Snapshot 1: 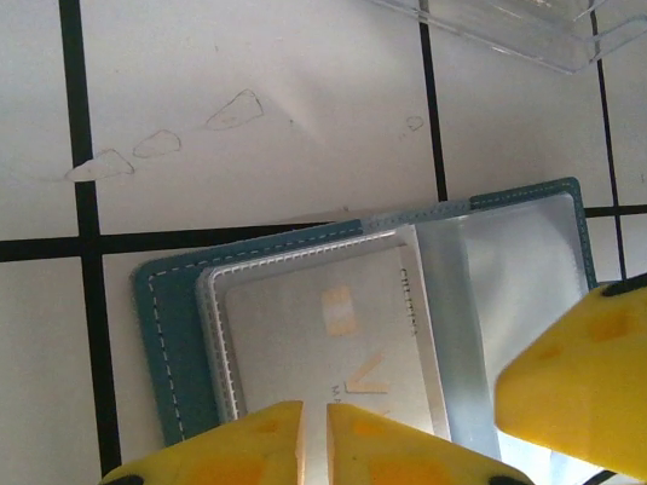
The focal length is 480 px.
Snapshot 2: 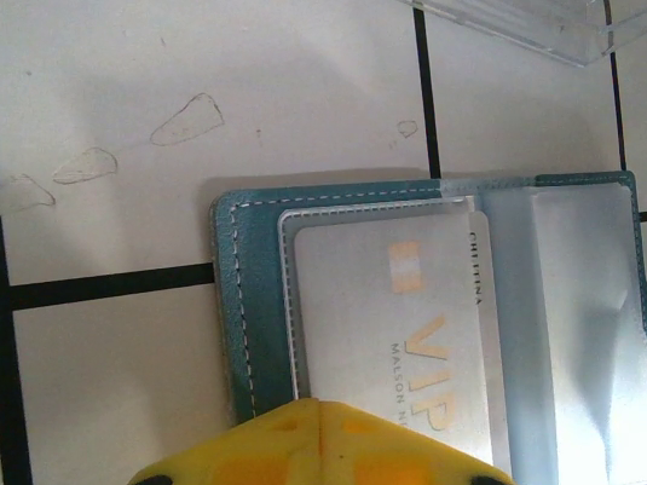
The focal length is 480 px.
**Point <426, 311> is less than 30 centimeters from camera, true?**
Yes

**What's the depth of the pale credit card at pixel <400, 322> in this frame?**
10.7 centimeters

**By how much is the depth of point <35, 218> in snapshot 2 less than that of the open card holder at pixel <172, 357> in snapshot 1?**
2.3 centimeters

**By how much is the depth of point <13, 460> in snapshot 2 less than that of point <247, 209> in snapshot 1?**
4.0 centimeters

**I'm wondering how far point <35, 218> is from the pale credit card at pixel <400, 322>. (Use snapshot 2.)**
7.4 centimeters

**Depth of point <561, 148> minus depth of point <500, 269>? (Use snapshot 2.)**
3.3 centimeters

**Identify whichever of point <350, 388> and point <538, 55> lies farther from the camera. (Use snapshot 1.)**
Point <538, 55>

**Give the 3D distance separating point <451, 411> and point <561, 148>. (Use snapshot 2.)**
9.7 centimeters

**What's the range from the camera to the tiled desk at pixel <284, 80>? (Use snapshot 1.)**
12.1 centimeters

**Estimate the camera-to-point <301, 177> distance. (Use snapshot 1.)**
12.1 centimeters

